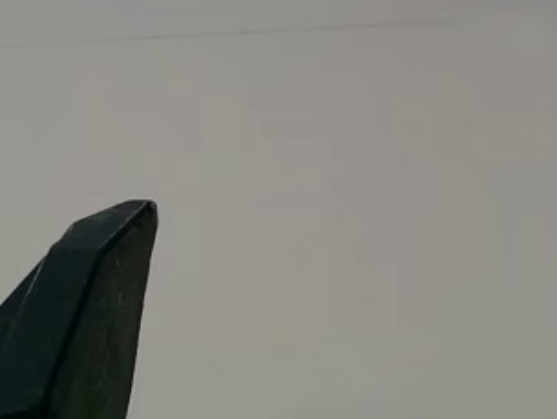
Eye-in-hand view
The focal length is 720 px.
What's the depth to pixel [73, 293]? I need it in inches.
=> 3.4 inches from the camera.
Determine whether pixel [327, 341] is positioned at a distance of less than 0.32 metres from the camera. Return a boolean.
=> true
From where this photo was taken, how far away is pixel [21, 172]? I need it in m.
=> Looks like 0.326 metres.
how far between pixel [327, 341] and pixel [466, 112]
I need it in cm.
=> Around 15.5 centimetres, point to point.
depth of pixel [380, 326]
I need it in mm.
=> Estimated at 250 millimetres.
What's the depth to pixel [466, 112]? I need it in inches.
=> Depth: 13.7 inches.
